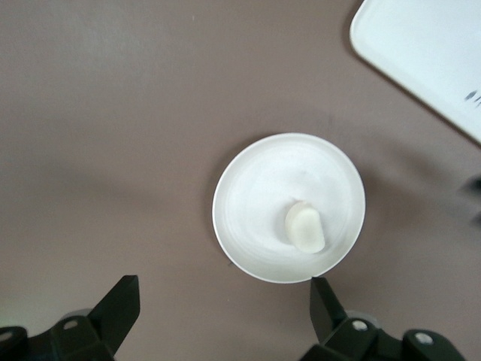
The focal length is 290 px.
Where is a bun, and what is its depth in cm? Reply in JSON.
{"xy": [306, 229], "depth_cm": 36.5}
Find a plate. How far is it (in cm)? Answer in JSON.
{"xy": [255, 195], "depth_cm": 38.7}
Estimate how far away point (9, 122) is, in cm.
34.7
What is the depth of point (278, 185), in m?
0.387
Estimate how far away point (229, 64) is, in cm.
35.5
